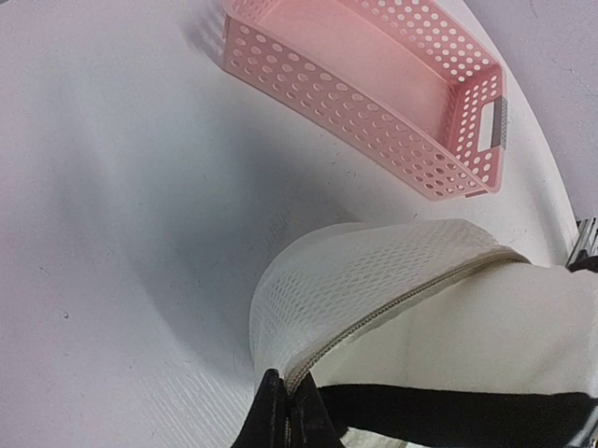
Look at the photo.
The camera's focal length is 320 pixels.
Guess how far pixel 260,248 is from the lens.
~262 millimetres
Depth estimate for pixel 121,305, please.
~218 millimetres
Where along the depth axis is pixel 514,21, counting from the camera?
~435 millimetres
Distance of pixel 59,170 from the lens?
~216 millimetres
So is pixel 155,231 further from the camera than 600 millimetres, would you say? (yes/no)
no
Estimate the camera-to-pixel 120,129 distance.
~239 millimetres
